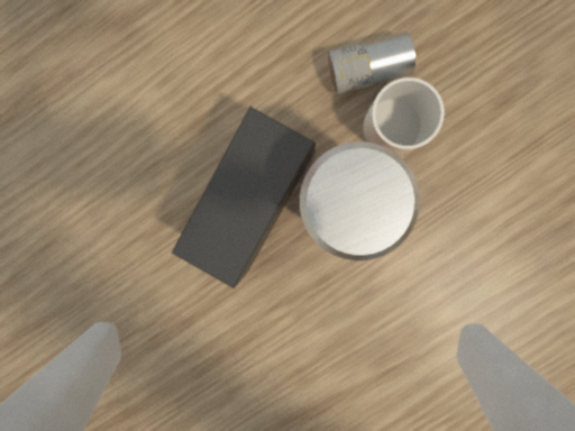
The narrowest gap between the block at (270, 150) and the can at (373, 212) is 0.7 centimetres.
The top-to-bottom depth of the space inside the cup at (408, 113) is 5.3 centimetres.
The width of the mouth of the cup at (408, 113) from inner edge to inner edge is 4.5 centimetres.
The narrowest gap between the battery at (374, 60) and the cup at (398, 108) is 1.0 centimetres.
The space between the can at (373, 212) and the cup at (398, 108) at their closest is 1.4 centimetres.
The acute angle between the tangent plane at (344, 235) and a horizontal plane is 0°.
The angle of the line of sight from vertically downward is 5°.
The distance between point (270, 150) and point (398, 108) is 12.4 centimetres.
